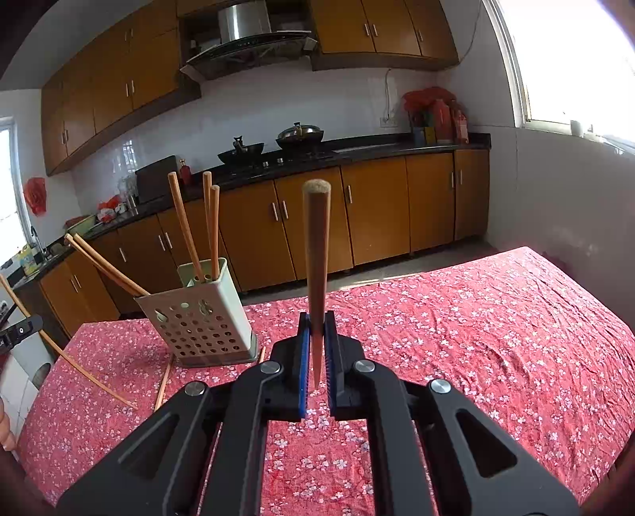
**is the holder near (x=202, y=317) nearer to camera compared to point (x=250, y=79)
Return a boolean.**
true

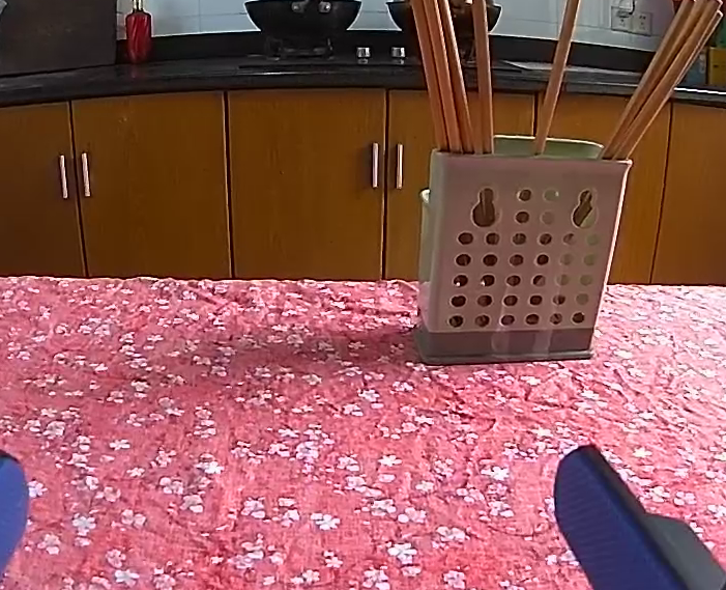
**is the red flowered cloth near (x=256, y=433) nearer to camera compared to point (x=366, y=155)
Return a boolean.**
true

